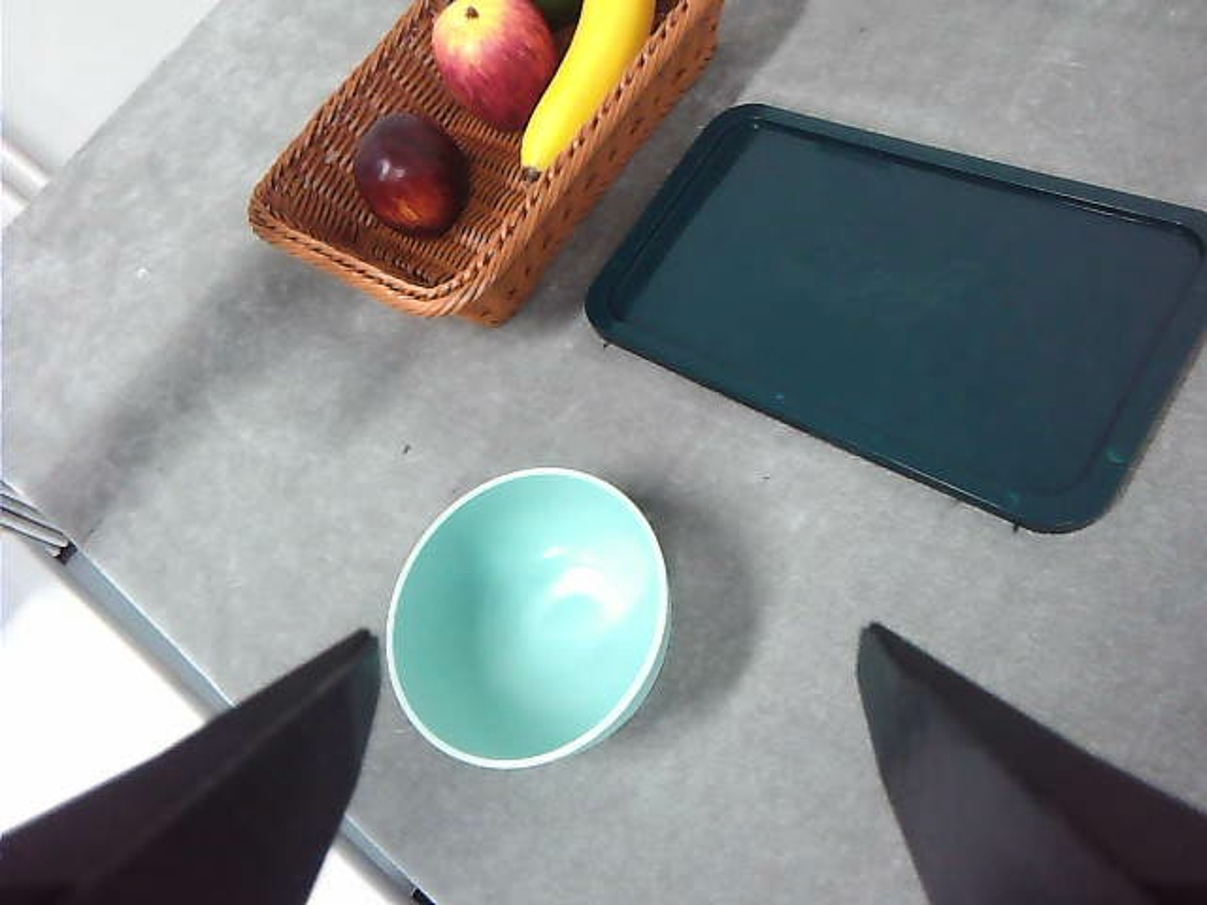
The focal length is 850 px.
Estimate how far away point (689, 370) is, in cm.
41.8
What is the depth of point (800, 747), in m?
0.331
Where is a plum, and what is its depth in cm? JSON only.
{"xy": [408, 174], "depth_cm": 47.8}
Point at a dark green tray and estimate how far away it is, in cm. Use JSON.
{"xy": [906, 304], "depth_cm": 39.8}
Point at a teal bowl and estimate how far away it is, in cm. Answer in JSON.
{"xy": [530, 617], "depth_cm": 38.6}
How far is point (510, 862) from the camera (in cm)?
34.8
